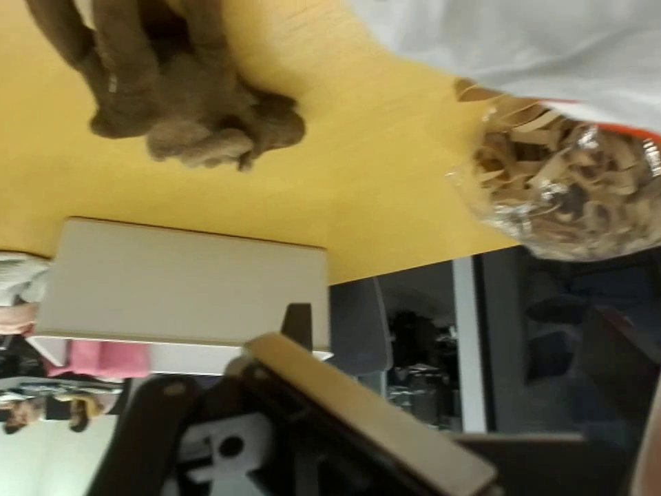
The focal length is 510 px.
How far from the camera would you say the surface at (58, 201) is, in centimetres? 66.6 centimetres
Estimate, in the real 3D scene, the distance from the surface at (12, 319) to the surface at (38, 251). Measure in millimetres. 136 millimetres
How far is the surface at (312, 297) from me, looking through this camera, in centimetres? 76.3 centimetres
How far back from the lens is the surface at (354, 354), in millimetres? 1033 millimetres
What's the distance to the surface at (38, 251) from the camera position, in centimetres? 84.1 centimetres
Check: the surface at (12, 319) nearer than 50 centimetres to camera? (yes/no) no
